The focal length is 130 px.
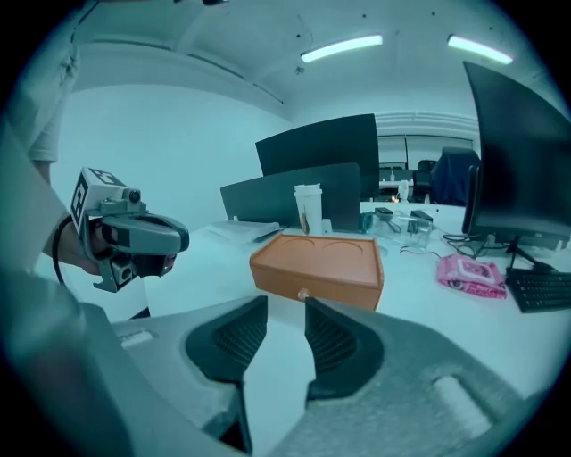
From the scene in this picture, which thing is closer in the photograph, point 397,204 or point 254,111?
point 397,204

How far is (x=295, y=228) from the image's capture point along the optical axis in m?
0.630

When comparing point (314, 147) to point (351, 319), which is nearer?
point (351, 319)

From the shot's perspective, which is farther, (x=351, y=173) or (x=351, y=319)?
(x=351, y=173)

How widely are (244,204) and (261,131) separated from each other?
2272mm

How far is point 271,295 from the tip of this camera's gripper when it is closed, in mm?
187

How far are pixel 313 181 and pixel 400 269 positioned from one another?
0.395m

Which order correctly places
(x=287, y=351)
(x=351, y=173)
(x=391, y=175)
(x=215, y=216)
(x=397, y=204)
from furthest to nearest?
(x=391, y=175) → (x=215, y=216) → (x=397, y=204) → (x=351, y=173) → (x=287, y=351)

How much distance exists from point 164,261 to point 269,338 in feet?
0.638

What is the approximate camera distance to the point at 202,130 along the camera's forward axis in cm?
135.9

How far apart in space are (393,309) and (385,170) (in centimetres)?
347.5

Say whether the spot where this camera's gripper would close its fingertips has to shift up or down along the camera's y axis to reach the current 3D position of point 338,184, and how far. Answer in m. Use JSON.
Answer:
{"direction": "up", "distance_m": 0.206}

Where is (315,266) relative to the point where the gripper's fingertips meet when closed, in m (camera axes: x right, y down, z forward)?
(0.060, 0.016, 0.128)

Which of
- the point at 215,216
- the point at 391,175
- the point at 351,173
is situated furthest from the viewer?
the point at 391,175

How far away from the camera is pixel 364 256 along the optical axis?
0.234m

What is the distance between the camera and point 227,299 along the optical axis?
269 mm

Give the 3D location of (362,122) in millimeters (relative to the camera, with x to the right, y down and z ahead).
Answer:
(319, -439, 430)

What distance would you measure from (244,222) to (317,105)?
11.477ft

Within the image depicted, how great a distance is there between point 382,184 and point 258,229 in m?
3.053

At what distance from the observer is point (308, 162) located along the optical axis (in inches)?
24.69

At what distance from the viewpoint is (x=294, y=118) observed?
9.407 ft

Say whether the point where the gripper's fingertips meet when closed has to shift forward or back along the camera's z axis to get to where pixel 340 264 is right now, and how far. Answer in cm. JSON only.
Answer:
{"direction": "forward", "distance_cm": 12.0}

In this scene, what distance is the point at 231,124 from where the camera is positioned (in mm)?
1707

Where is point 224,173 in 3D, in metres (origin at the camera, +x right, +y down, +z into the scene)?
(-0.848, -0.751, 1.685)

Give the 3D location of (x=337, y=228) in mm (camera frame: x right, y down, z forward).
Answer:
(200, 0, 502)

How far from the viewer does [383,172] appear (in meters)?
2.579

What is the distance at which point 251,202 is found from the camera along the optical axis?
714 mm
